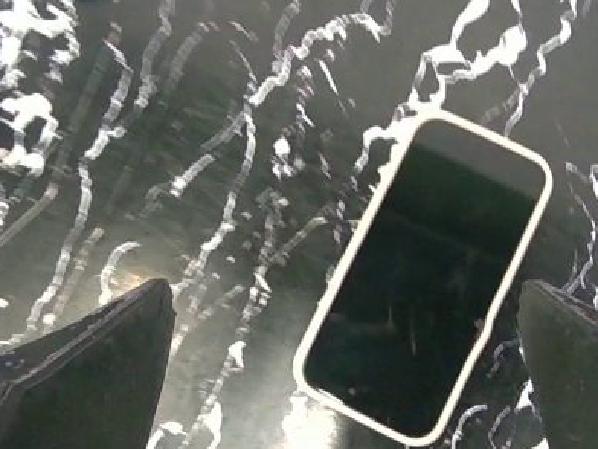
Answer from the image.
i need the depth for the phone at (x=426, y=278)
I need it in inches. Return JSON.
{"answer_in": 11.1}

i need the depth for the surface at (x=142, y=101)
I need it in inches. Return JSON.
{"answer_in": 12.7}

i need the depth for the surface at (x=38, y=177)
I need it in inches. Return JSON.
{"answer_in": 12.7}

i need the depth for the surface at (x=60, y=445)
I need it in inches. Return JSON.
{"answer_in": 3.8}

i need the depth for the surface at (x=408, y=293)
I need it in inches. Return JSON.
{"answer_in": 11.1}

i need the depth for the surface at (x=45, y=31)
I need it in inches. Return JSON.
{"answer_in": 13.1}

